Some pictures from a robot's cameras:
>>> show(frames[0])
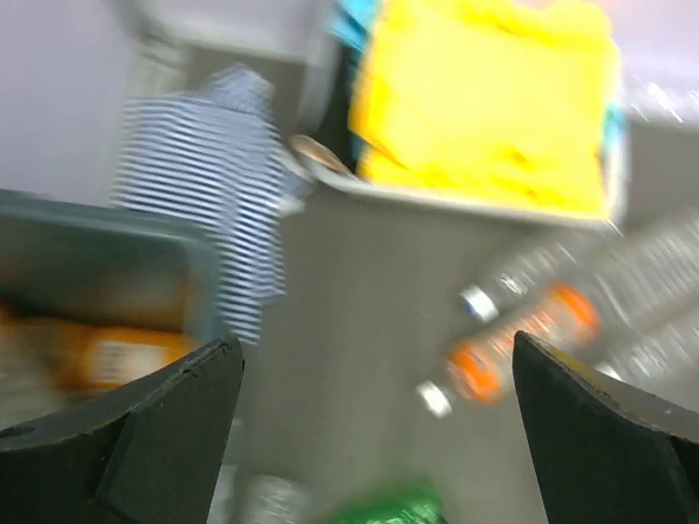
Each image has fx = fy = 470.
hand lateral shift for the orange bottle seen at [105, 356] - 22 cm left
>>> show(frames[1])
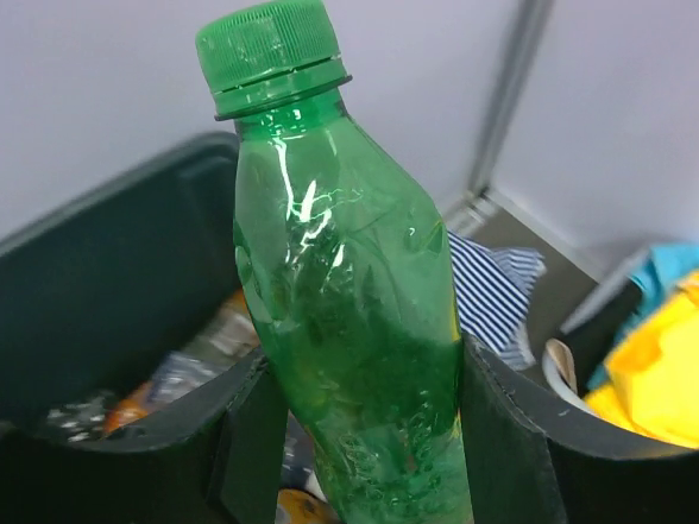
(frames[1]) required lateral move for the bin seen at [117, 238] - Left
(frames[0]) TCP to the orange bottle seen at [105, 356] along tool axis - 12 cm
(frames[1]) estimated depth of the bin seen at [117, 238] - 32 cm
